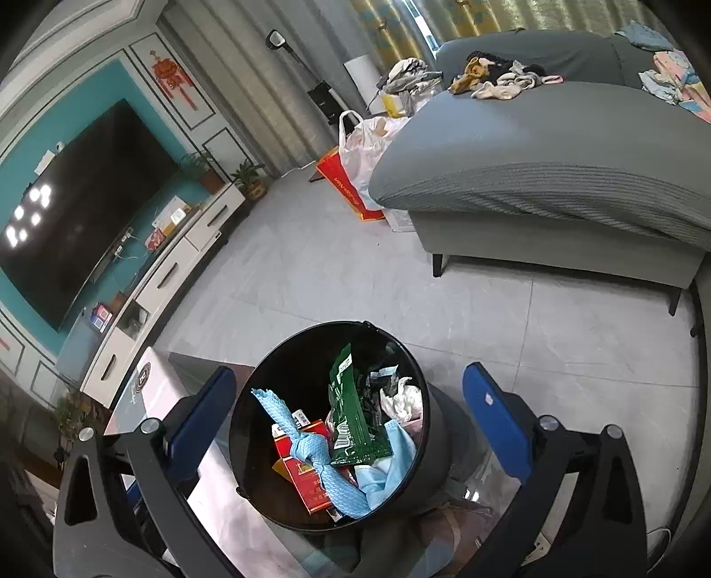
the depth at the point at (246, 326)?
114.3 cm.

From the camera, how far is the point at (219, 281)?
161.6 cm.

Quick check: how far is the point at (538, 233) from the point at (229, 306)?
136.7 cm.

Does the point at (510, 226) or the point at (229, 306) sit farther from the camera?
The point at (229, 306).

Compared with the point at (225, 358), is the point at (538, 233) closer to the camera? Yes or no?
Yes.

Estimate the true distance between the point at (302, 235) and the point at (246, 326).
56.0 cm.

